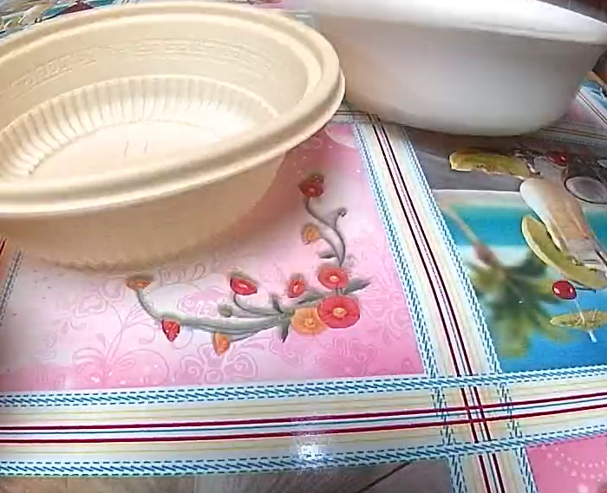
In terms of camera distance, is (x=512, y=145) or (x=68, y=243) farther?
(x=512, y=145)

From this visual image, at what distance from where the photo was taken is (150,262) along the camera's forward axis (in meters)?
0.155

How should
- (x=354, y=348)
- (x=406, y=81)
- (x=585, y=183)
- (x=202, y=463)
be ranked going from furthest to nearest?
(x=585, y=183) > (x=406, y=81) > (x=354, y=348) > (x=202, y=463)

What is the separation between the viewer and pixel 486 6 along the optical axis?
0.257 m

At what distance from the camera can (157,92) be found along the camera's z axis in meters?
0.221

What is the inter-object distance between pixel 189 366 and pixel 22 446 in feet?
0.163

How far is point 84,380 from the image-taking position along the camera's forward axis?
0.426 feet

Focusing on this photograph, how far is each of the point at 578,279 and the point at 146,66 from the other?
191 millimetres

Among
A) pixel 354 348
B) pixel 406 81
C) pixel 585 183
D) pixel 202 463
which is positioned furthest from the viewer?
pixel 585 183

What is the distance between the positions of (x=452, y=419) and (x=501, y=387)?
1.9cm

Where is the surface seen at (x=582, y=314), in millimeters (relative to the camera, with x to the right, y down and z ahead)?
(92, 18, 158)

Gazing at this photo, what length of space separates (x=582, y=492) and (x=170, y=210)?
0.128 m

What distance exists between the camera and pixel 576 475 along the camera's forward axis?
116 mm

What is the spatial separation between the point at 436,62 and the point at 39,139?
6.24 inches

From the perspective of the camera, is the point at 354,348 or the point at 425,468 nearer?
the point at 425,468

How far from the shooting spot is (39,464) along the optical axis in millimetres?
111

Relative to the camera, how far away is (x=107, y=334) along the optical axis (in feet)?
0.464

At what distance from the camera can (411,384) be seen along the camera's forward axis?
135mm

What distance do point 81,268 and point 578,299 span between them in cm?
16.4

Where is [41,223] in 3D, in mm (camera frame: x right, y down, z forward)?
(-67, -8, 125)

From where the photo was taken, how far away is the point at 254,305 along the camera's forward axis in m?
0.152

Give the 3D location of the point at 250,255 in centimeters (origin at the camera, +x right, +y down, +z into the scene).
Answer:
(-1.7, 0.3, 16.7)

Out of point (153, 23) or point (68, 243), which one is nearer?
point (68, 243)
